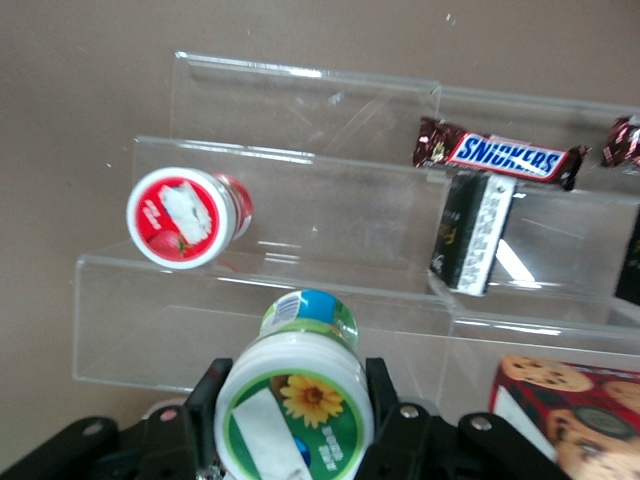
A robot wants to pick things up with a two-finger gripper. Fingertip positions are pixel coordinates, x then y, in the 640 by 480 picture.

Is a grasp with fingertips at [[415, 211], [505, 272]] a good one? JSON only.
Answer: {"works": true}

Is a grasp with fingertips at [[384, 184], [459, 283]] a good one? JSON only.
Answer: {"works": false, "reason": "finger_hits_object"}

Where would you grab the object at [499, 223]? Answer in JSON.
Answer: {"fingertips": [[411, 223], [511, 257]]}

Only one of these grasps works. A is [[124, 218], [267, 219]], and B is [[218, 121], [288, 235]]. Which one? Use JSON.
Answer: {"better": "A", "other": "slips"}

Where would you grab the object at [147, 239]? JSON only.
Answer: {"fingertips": [[180, 152], [210, 282]]}

